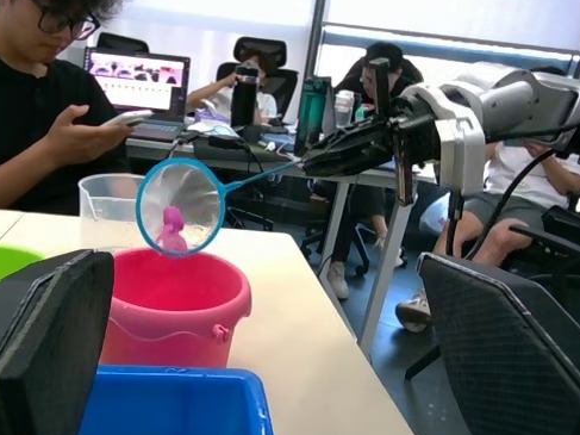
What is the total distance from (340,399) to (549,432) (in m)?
0.339

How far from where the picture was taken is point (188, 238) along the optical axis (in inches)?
13.24

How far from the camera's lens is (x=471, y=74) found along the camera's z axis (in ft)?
1.418

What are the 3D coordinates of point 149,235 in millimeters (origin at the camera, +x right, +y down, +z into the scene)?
(-102, 13, 331)

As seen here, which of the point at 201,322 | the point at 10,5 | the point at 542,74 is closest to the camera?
the point at 201,322

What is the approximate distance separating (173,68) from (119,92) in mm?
178

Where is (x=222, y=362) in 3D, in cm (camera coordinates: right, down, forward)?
(-4.7, 9.9, 31.1)

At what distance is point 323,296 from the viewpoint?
0.519 metres

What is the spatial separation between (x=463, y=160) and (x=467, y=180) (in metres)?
0.017

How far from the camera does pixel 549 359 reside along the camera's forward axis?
0.064 metres

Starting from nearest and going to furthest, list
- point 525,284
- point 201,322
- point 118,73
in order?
point 525,284 → point 201,322 → point 118,73

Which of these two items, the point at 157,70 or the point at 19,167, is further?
the point at 157,70

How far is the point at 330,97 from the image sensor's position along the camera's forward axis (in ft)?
4.313

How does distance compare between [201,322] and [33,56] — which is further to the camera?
[33,56]

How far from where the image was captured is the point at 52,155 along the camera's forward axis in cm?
85.4

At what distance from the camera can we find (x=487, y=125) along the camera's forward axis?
0.402 m

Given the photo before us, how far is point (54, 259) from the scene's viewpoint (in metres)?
0.078

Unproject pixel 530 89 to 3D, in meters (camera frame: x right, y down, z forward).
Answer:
(0.192, -0.102, 0.395)

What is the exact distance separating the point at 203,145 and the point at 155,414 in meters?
1.047

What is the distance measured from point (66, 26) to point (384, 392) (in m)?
0.823

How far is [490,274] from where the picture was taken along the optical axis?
0.265ft

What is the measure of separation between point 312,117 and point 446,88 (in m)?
0.915
